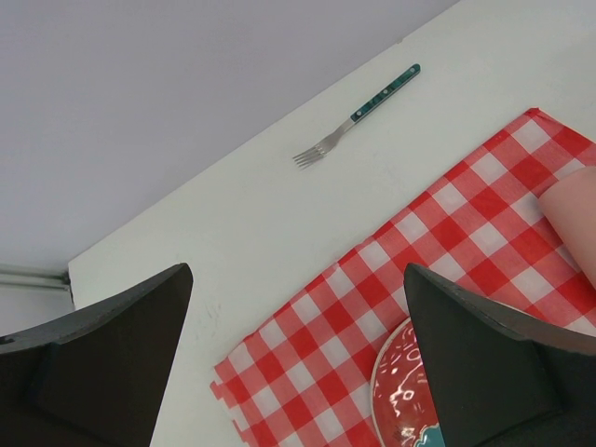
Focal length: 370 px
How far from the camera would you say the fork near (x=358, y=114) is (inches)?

~20.2 inches

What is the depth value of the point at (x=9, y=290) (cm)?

~62.1 centimeters

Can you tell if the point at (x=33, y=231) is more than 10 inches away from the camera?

Yes

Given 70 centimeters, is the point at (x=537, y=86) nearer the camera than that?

Yes

